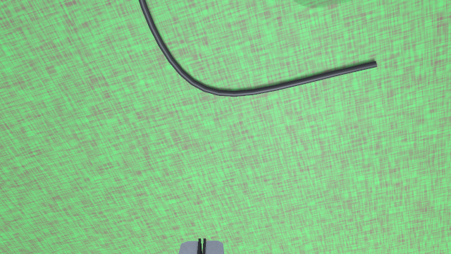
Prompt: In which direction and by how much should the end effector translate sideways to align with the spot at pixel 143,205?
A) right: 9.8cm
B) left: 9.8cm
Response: B

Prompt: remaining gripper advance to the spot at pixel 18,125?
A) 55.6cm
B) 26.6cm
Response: B

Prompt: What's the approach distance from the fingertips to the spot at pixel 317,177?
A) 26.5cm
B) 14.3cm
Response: A

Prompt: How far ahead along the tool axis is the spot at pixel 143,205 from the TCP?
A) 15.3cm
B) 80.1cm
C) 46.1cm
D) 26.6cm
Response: D

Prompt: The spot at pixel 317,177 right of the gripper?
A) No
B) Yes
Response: B

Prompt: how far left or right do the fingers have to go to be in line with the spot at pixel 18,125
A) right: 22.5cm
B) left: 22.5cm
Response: B

